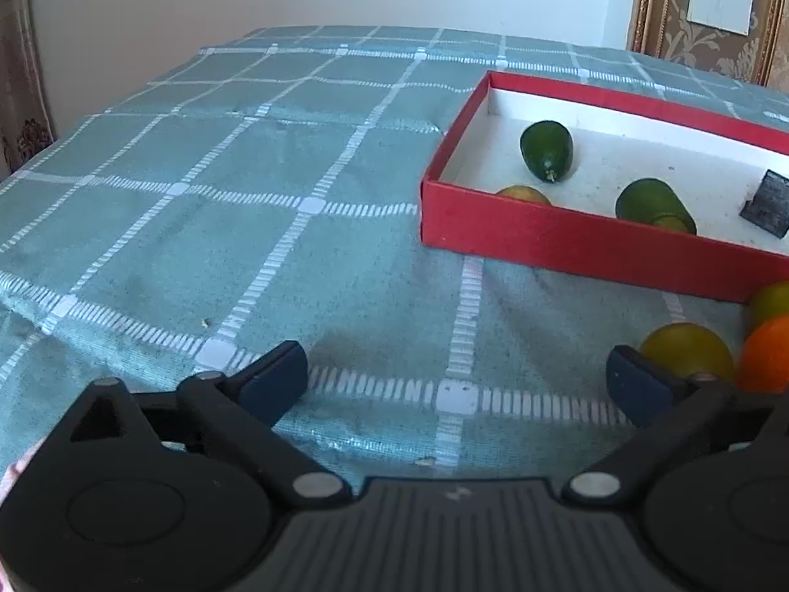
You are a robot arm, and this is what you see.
Question: If a box is put right beside the olive-green round fruit at (546, 143) on its left-hand side in the picture, is it horizontally closer to the yellow-green fruit at (687, 349) than the olive-green round fruit at (546, 143) is?
[a] yes
[b] no
Answer: b

Question: Suppose one were moved onto the camera's line of sight to the other, both keeping their distances. Which of the olive-green round fruit at (546, 143) or the yellow-green fruit at (687, 349) would do the blocking?
[a] the yellow-green fruit
[b] the olive-green round fruit
Answer: a

Question: If the yellow-green fruit at (687, 349) were shoved straight toward the olive-green round fruit at (546, 143), which way would it slide in the camera's view, right or left?
[a] right
[b] left
Answer: b

Question: Moving sideways at a steady speed, the red box at (715, 152) would exit the picture quickest by heading which way, left or right?
[a] left
[b] right
Answer: b

Question: If the picture loses rows of pixels from its bottom, does the olive-green round fruit at (546, 143) outlast the yellow-green fruit at (687, 349)?
[a] no
[b] yes
Answer: b

